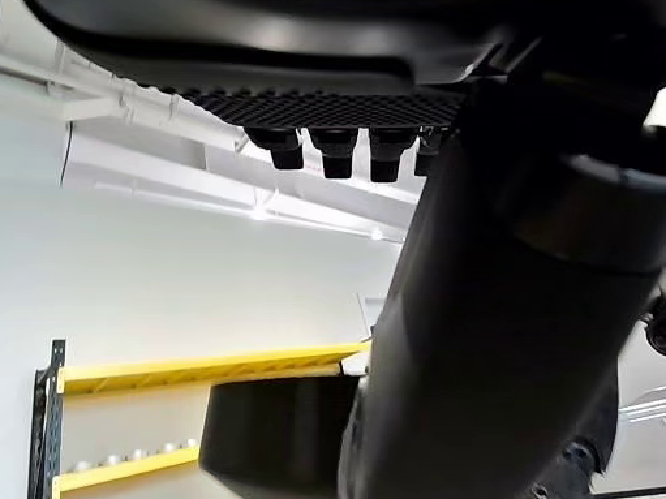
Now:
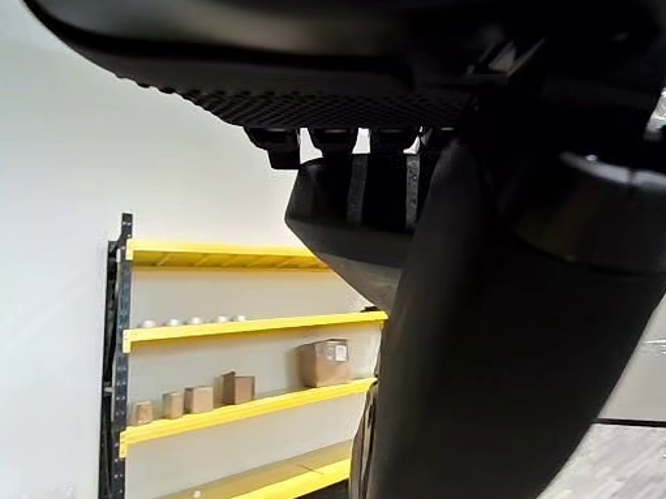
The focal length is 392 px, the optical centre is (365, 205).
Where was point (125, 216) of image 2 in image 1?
[57, 343]
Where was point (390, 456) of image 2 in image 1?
on the gripper
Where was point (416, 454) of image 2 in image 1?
on the gripper
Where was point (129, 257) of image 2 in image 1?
[60, 389]
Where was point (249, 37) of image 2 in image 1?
on the gripper
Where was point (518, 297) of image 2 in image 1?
on the gripper
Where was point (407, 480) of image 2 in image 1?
on the gripper
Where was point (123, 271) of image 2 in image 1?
[52, 407]
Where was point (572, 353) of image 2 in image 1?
on the gripper
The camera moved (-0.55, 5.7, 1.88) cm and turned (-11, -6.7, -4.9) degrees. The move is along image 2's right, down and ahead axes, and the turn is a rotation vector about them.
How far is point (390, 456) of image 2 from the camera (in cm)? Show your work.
Same point in image 1: it moves with the camera, so can't triangulate
Depth ≈ 7.6 cm
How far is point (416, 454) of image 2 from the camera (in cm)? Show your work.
Same point in image 1: it moves with the camera, so can't triangulate
Depth ≈ 7.2 cm
